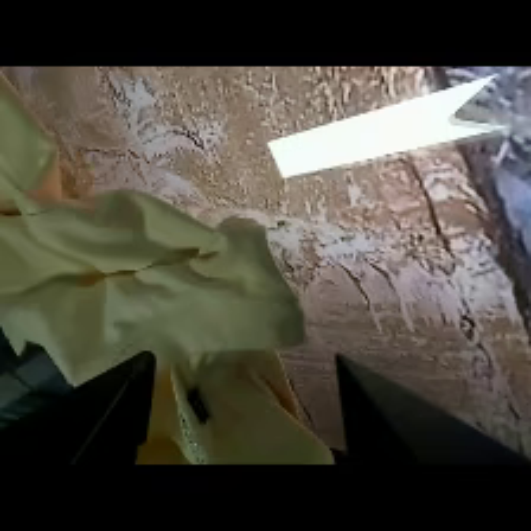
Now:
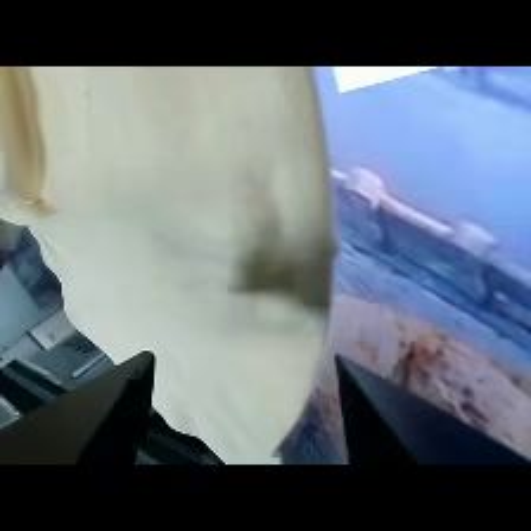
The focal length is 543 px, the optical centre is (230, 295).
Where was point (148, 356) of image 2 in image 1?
on the gripper
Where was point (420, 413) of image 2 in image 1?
on the gripper
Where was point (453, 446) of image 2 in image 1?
on the gripper
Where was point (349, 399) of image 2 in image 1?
on the gripper
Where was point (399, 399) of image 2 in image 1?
on the gripper
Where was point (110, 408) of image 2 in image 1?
on the gripper
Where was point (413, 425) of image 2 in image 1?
on the gripper
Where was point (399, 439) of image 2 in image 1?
on the gripper
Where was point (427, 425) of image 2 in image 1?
on the gripper
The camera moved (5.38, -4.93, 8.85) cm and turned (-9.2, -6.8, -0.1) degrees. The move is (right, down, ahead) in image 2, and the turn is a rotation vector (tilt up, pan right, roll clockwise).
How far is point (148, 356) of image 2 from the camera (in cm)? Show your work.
In image 1: it moves with the camera, so can't triangulate
Depth ≈ 19.1 cm
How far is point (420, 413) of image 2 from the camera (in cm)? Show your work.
In image 1: it moves with the camera, so can't triangulate
Depth ≈ 14.6 cm
